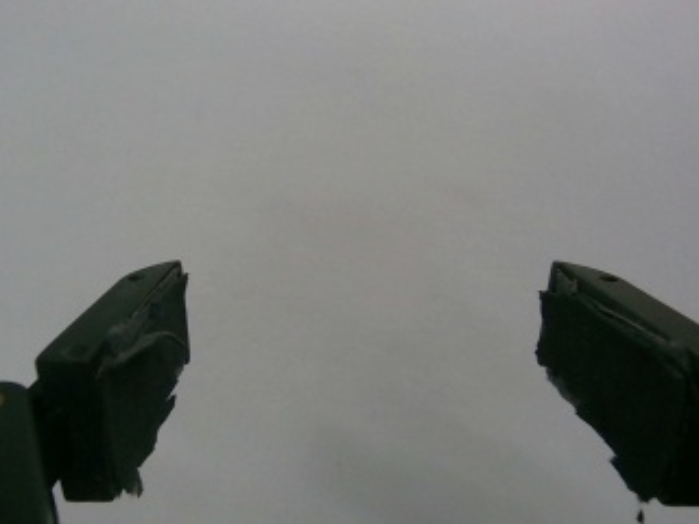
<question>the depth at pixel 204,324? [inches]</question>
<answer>Close to 7.2 inches.</answer>
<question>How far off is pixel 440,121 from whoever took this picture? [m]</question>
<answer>0.260 metres.</answer>
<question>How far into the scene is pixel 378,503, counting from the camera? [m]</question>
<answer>0.156 metres from the camera.</answer>
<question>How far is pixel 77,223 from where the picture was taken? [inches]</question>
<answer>It's 8.0 inches away.</answer>
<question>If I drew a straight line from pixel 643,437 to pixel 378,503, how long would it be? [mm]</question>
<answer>Close to 104 millimetres.</answer>
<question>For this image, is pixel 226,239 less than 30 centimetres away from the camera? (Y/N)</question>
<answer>Y</answer>
